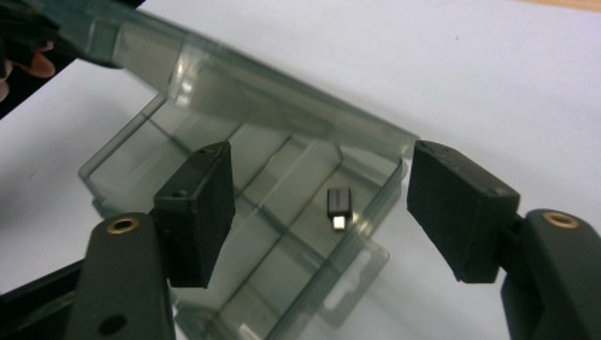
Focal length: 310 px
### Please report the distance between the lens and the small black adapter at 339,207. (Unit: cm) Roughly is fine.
19

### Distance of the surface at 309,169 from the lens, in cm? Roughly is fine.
19

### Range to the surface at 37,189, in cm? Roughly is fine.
30

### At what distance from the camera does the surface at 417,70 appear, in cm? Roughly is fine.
23

